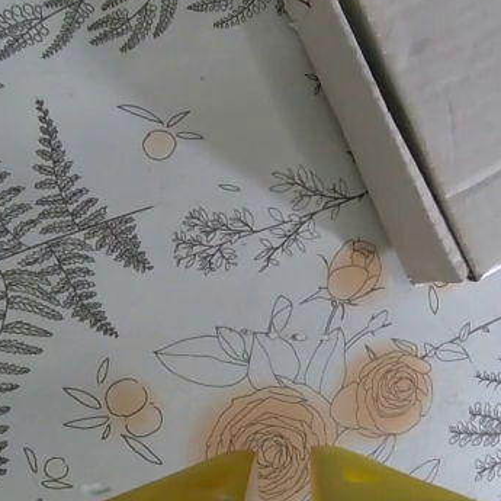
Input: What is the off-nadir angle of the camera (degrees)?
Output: 15°
